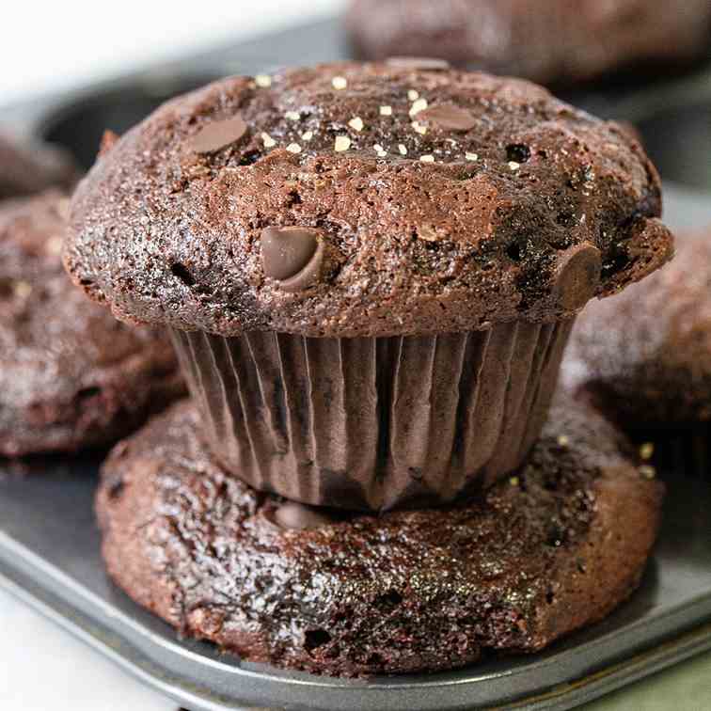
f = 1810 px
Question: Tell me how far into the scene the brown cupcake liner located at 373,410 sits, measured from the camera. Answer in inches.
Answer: 11.0 inches

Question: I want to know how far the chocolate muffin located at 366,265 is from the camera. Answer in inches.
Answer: 10.0 inches

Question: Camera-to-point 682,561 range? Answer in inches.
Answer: 12.3 inches

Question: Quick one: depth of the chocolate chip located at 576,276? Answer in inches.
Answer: 10.3 inches

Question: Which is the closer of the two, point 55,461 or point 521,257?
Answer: Point 521,257

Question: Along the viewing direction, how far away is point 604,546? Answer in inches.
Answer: 11.7 inches

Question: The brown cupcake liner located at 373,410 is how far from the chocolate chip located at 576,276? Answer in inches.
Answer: 1.6 inches

